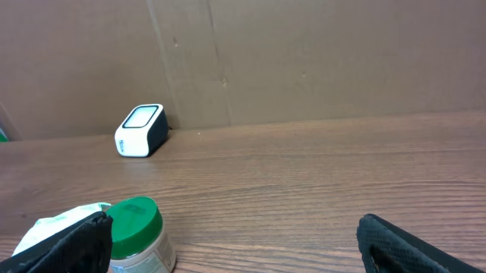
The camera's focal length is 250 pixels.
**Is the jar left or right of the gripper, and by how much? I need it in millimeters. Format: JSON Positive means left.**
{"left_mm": 99}

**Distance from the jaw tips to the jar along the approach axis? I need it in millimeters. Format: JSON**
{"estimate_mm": 102}

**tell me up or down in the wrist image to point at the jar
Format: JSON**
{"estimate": "down"}

